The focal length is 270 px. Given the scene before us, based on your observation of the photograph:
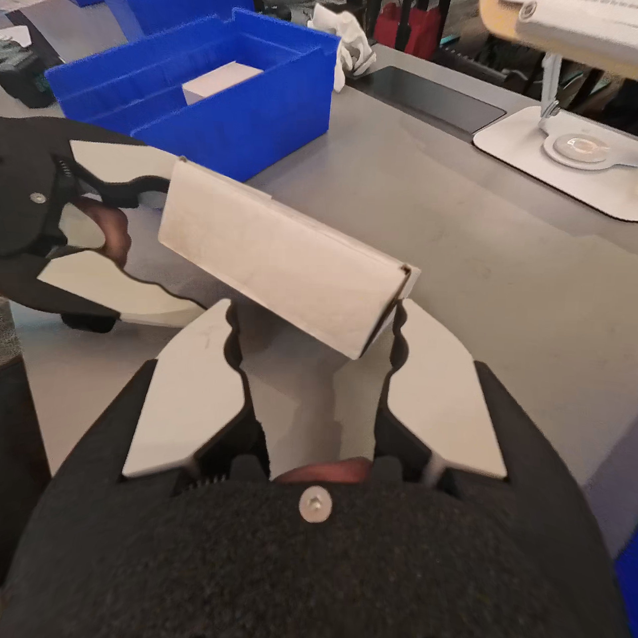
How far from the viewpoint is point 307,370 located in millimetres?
228

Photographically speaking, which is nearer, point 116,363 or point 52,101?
point 116,363

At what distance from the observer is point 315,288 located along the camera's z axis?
0.458ft

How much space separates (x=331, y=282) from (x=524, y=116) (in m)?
0.497

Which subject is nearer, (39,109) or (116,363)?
(116,363)

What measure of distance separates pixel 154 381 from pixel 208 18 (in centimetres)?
55.0

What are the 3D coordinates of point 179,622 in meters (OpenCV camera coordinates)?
(-0.019, 0.042, 0.037)

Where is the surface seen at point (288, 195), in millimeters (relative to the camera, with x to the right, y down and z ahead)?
(-39, -159, 343)

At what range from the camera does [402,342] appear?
0.317ft

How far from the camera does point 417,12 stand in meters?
1.886

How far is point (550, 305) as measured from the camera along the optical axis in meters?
0.249

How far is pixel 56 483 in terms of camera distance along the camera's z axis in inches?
2.19

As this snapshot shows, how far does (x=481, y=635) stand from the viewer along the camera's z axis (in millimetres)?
36

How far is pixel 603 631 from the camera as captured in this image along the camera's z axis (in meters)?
0.039

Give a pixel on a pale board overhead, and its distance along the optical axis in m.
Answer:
(566,24), 0.236 m

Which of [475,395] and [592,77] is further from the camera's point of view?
[592,77]

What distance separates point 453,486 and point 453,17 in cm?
407.2

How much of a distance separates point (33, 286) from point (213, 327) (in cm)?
11.5
